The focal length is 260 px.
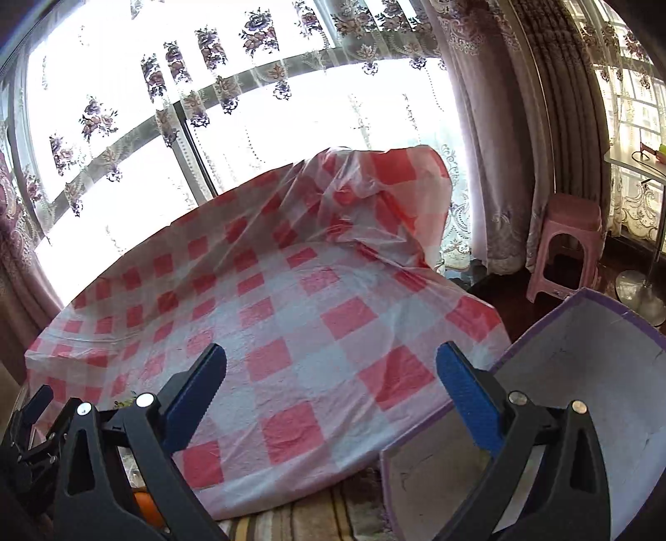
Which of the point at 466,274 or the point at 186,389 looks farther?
the point at 466,274

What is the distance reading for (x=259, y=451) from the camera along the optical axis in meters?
0.19

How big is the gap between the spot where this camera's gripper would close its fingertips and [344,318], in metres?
0.19

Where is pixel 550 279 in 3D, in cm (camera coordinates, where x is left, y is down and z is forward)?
(-111.9, 2.5, 95.7)

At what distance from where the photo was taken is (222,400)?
0.26 m

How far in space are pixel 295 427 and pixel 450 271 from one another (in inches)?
44.08

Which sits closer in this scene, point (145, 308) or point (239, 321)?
point (239, 321)

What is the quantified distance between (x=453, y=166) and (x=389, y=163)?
28.62 inches

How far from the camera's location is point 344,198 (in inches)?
15.70

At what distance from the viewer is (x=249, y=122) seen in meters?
0.61

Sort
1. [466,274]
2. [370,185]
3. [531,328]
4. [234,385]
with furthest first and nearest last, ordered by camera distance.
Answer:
[466,274] → [370,185] → [234,385] → [531,328]

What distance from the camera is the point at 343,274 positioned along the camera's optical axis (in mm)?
399

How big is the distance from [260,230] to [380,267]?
1.081 ft

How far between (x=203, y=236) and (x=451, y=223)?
94.8 centimetres

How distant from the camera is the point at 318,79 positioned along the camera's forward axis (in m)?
0.63

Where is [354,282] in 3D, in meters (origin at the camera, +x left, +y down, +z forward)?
(-0.033, 0.013, 0.372)

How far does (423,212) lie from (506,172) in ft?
2.29

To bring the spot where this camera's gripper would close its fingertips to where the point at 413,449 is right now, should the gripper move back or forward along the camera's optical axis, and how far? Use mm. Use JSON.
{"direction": "forward", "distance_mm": 41}

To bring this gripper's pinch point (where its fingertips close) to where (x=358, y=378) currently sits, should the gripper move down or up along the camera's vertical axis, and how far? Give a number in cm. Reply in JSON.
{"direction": "down", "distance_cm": 6.5}

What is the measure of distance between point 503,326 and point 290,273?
1.168 feet

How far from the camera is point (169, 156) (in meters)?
0.62

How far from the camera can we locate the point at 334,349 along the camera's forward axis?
0.28m

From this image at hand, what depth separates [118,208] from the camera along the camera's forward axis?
555 millimetres

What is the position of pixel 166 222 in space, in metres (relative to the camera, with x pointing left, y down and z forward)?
(0.529, -0.165, 0.684)

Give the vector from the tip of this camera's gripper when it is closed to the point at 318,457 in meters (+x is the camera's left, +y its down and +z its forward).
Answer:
(0.013, 0.118, 0.047)

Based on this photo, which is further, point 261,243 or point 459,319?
point 261,243

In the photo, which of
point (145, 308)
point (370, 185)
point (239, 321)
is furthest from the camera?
point (145, 308)
